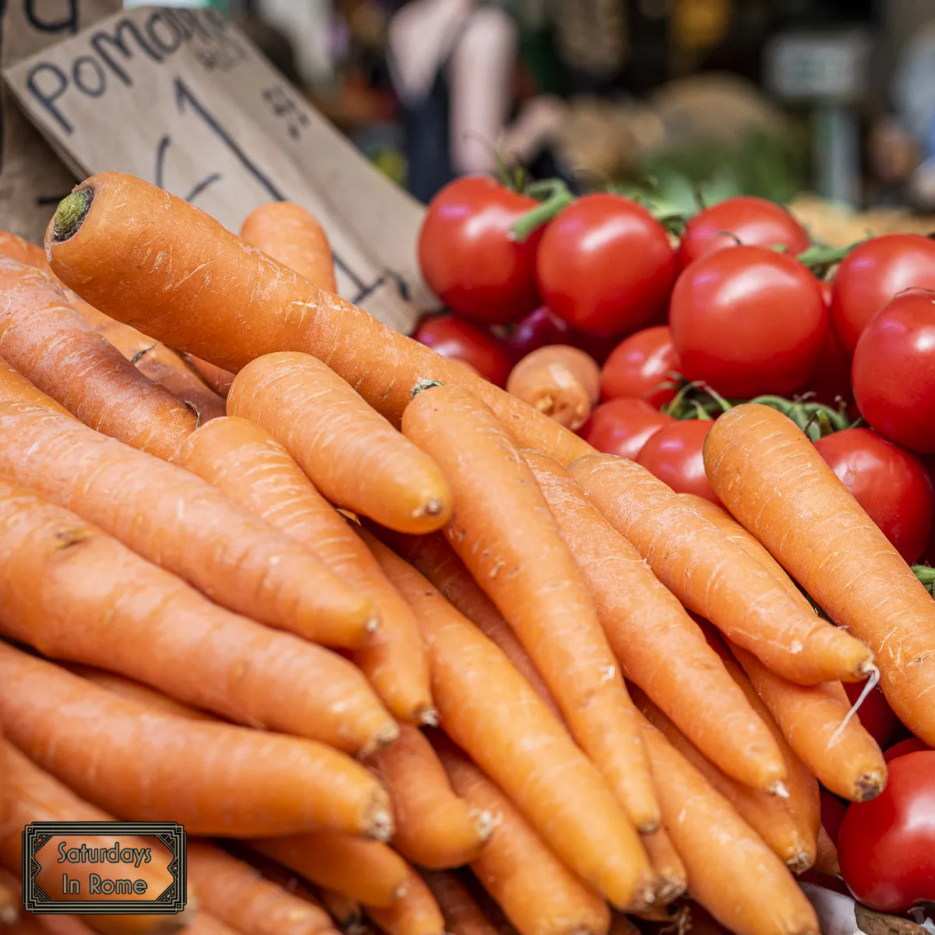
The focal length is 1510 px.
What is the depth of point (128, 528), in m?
0.42
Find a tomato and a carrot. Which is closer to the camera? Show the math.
Tomato: at (747, 322), depth ≈ 56.3 cm
Carrot: at (238, 294), depth ≈ 46.9 cm
Compare the depths: 46.9 < 56.3
Answer: carrot
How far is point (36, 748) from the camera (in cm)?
39.3
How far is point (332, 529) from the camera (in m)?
0.42
